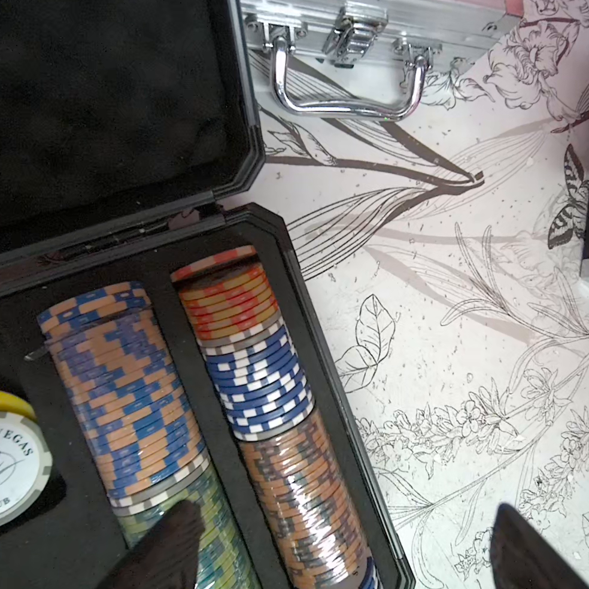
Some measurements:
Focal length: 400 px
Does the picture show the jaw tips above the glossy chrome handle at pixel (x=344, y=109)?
No.
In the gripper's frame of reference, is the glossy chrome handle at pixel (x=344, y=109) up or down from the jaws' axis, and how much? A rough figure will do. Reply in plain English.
The up/down move of the end effector in its own frame that lines it up with the glossy chrome handle at pixel (x=344, y=109) is 7 centimeters up.
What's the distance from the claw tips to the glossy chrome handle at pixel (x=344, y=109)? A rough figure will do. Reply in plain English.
The gap between the jaw tips and the glossy chrome handle at pixel (x=344, y=109) is about 23 centimeters.
